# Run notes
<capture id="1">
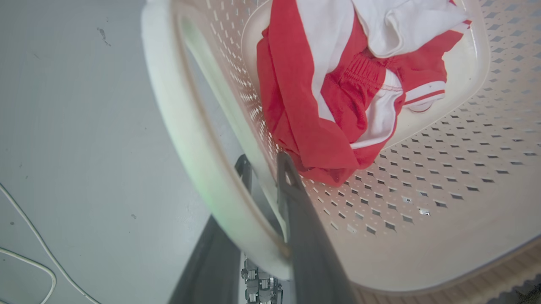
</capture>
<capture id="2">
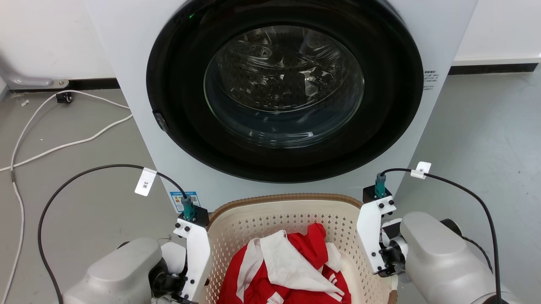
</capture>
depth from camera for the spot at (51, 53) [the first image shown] 16.1 inches, roughly.
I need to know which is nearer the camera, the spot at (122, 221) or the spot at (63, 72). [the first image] The spot at (63, 72) is nearer the lens.
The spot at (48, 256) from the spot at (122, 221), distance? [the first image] They're about 8.4 inches apart.
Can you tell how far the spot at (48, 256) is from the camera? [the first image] The camera is 19.0 inches from the spot at (48, 256).
